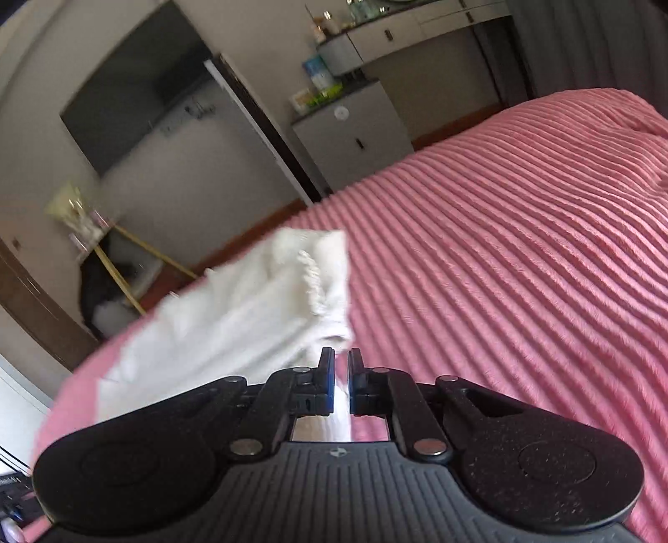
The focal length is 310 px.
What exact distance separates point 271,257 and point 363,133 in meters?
0.973

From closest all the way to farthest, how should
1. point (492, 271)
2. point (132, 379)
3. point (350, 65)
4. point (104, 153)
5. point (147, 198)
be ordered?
1. point (492, 271)
2. point (132, 379)
3. point (350, 65)
4. point (104, 153)
5. point (147, 198)

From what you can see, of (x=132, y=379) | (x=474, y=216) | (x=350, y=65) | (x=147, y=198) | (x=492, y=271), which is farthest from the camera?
(x=147, y=198)

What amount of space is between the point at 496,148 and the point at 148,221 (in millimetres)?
1990

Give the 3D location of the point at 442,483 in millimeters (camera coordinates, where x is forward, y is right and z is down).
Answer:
(46, 19, 36)

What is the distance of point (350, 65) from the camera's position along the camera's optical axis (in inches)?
39.45

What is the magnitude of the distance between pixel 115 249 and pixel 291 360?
84.87 inches

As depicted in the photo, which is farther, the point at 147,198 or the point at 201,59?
the point at 147,198

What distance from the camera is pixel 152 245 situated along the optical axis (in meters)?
1.800

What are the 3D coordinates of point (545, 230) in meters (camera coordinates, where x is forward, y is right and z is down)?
(0.203, 0.160, -0.043)

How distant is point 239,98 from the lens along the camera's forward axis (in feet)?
3.712

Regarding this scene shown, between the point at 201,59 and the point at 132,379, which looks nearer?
the point at 132,379

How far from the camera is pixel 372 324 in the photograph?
242 mm

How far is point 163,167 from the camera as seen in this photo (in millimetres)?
1519

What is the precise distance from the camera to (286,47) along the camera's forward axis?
3.830ft

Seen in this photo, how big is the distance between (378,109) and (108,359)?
1.204 meters

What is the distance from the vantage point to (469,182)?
11.52 inches

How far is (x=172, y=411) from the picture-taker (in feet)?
0.218

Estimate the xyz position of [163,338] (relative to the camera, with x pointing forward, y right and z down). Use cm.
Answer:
(41.7, -27.0, 8.1)

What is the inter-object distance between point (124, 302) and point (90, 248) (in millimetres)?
448

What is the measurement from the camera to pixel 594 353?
5.28 inches

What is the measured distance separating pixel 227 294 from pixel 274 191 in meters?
1.458

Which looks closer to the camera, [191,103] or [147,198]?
[191,103]
